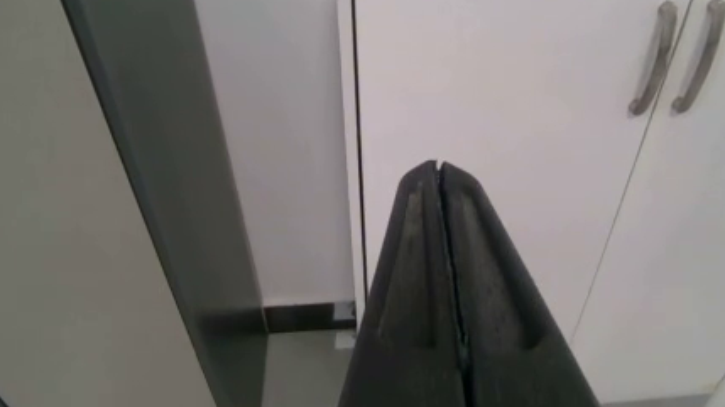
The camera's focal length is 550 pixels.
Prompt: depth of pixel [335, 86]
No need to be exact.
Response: approximately 26in

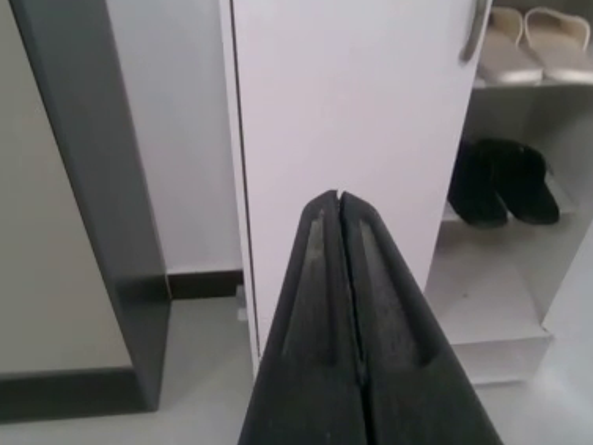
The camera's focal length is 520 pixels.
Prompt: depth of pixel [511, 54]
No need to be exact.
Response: approximately 23in

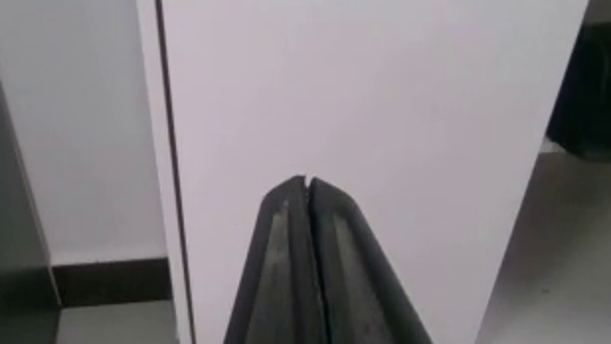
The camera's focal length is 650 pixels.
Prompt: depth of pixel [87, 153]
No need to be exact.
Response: approximately 25in

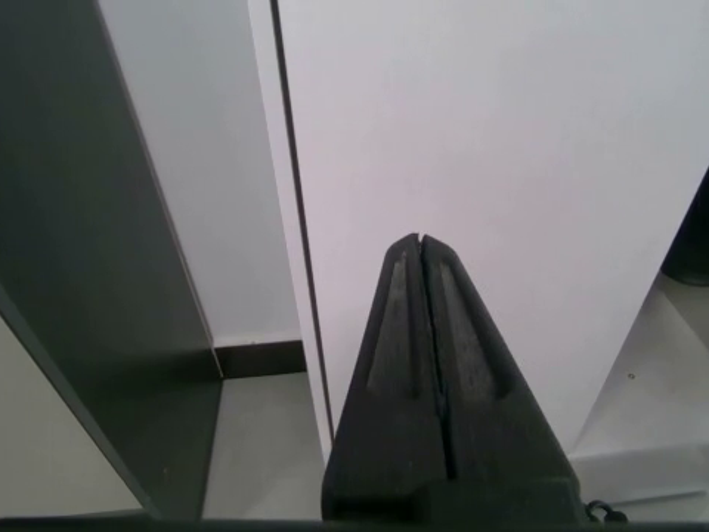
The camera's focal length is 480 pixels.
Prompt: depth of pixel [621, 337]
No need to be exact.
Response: approximately 13in

